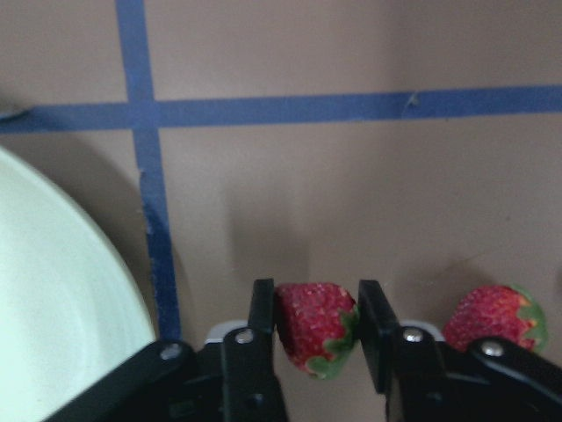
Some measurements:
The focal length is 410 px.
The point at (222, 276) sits 17 cm from the camera.
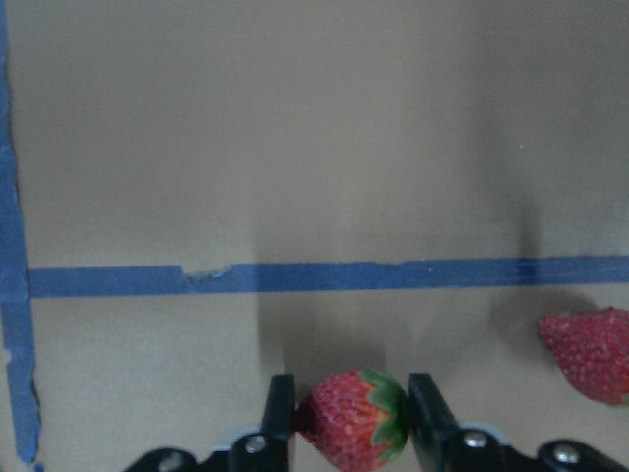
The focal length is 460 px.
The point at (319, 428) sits 14 cm from the camera.
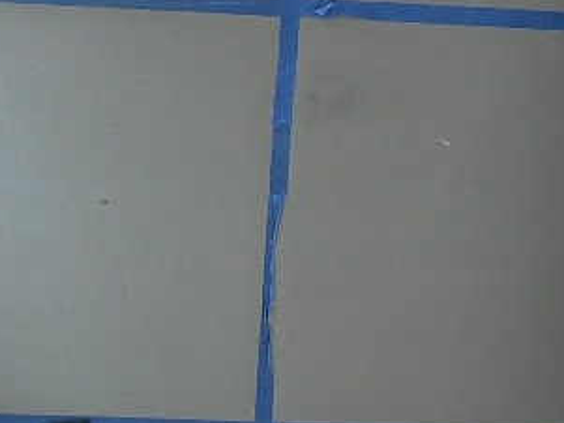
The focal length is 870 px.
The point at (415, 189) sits 47 cm from the camera.
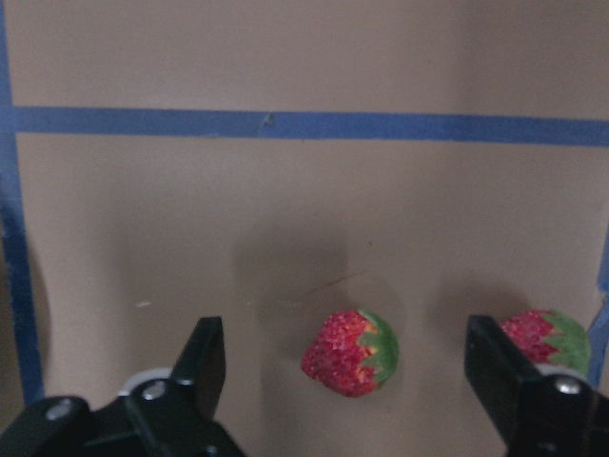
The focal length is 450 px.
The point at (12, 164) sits 17 cm from the camera.
